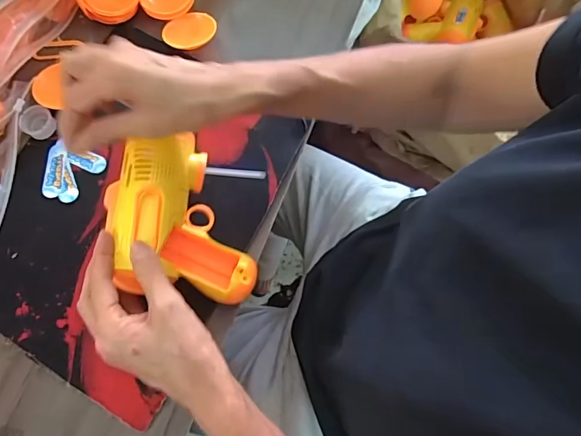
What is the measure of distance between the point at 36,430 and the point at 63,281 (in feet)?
0.386

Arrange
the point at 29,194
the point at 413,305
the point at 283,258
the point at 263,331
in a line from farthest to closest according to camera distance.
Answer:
the point at 283,258 → the point at 263,331 → the point at 29,194 → the point at 413,305

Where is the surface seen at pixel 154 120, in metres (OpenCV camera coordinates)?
(-0.095, -0.068, 0.279)

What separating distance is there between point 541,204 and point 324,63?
6.97 inches

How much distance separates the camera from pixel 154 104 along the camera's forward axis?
0.891 ft

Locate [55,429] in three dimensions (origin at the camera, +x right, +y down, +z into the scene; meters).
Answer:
(-0.187, 0.167, 0.310)

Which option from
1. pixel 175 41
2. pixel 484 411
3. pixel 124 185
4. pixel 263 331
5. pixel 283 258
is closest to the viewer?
pixel 484 411

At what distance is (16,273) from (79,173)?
0.342ft

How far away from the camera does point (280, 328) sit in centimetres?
52.9

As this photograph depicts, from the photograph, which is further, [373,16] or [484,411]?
[373,16]

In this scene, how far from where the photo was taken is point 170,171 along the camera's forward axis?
333 millimetres

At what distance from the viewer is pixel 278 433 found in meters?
0.293

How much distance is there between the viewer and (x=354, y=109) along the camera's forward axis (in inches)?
14.00

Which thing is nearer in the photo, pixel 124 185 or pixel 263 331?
pixel 124 185

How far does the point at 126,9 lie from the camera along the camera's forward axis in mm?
408

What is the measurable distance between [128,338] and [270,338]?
0.281 m

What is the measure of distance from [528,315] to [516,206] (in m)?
0.060

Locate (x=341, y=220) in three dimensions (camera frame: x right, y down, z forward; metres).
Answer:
(0.060, 0.003, 0.557)

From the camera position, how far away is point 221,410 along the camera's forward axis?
26.5 cm

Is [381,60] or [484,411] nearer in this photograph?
[484,411]

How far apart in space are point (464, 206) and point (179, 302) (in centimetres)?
18.9

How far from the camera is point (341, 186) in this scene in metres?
0.600

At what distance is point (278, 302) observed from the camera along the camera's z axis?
23.34 inches
